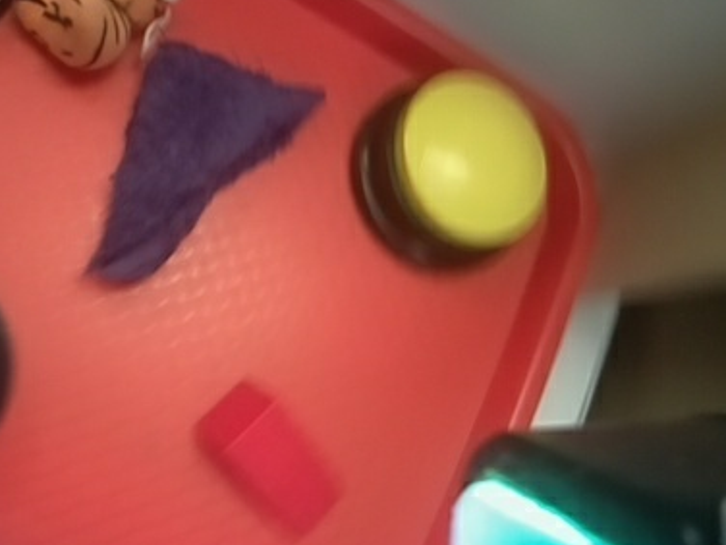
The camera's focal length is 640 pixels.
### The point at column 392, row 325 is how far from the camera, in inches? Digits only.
11.6

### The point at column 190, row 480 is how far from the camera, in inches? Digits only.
9.7

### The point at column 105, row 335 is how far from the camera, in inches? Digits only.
9.5

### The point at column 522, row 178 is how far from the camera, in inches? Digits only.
11.6

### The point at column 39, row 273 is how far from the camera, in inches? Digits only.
9.2

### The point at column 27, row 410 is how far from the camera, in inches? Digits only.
8.8

